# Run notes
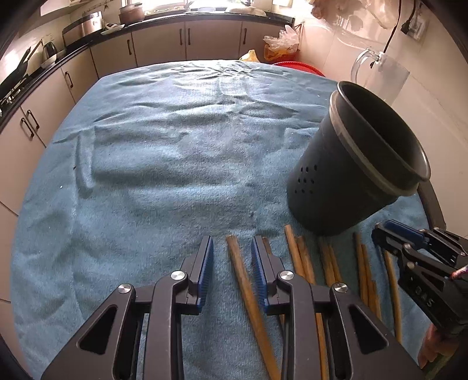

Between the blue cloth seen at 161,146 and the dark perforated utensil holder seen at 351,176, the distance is 6.7 in.
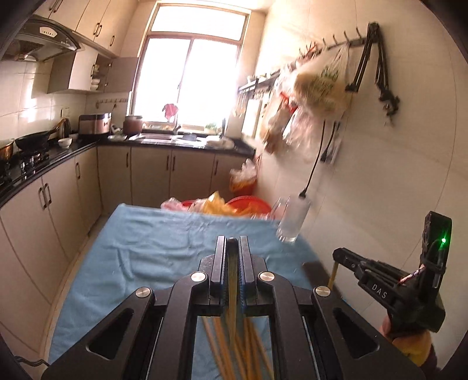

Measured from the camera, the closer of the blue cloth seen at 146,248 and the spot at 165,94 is the blue cloth seen at 146,248.
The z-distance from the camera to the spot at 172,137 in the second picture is 63.7 in.
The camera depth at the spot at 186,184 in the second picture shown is 62.0 in.
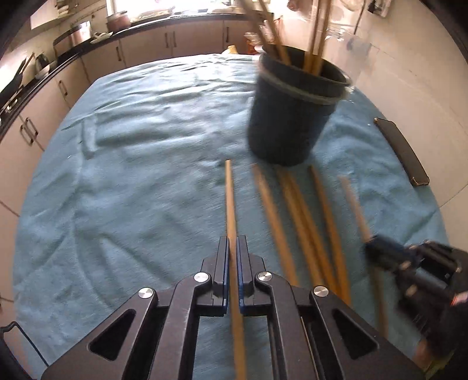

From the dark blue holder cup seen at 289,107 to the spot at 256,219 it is 3.7 in.
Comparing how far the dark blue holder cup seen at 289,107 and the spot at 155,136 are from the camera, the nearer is the dark blue holder cup seen at 289,107.
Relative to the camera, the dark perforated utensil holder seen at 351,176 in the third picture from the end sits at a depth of 3.2 in.
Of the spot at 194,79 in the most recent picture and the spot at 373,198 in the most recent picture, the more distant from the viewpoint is the spot at 194,79 in the most recent picture.
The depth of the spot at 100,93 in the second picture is 55.5 in.
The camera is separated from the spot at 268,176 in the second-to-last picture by 50.6 in.
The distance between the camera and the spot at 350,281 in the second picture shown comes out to 19.6 in.
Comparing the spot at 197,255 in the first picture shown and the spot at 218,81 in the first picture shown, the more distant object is the spot at 218,81 in the first picture shown.
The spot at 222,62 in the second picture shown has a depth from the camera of 66.9 in.
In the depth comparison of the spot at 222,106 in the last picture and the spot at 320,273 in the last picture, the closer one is the spot at 320,273 in the last picture.
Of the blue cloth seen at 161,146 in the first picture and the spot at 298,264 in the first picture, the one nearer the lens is the spot at 298,264 in the first picture.
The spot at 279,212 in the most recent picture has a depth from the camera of 6.0 in.
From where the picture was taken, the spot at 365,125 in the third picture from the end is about 2.4 in away.
